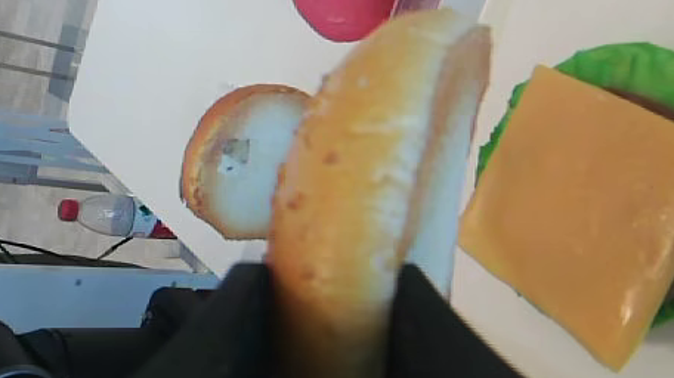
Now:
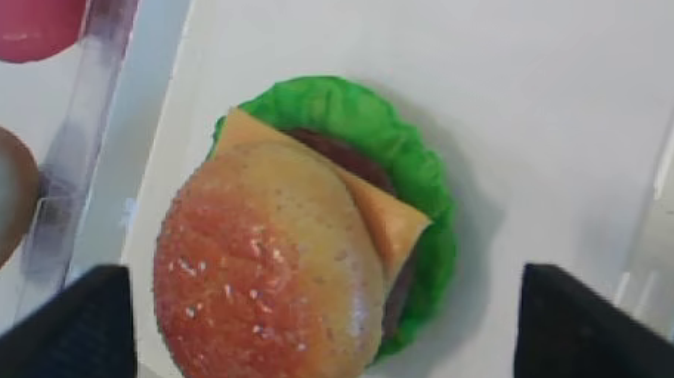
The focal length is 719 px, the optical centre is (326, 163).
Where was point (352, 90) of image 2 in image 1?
[661, 54]
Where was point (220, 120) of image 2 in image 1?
[519, 87]
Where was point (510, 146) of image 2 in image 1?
out of view
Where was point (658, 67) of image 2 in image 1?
out of view
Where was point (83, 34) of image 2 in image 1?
[392, 18]
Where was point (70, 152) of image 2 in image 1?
hidden
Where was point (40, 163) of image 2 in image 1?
hidden
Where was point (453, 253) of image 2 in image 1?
out of view
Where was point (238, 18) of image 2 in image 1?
[536, 2]
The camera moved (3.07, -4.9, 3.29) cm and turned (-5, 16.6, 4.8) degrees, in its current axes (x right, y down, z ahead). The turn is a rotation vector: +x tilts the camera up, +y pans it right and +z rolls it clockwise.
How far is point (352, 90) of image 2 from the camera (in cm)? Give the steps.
Match in image 1: (661, 54)
Lens distortion: small
Without the rotation = (661, 54) rotated by (5, -16.6, -4.8) degrees = (424, -17)
Disparity in y = -17 - 90 = -107 px
Pixels from centre = -17 - 163 = -180 px
Depth = (focal length * move down - pixels from centre * move ahead) / disparity = (719 * (-4.9) - (-180) * 3.29) / (-107) = (-3523.1 - (-592.2)) / (-107) = -2930.9 / (-107) = 27.4 cm
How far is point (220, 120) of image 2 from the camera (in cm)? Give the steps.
Match in image 1: (519, 87)
Lens distortion: small
Without the rotation = (519, 87) rotated by (5, -16.6, -4.8) degrees = (298, 19)
Disparity in y = 19 - 120 = -101 px
Pixels from centre = 19 - 163 = -144 px
Depth = (focal length * move down - pixels from centre * move ahead) / disparity = (719 * (-4.9) - (-144) * 3.29) / (-101) = (-3523.1 - (-473.76)) / (-101) = -3049.34 / (-101) = 30.2 cm
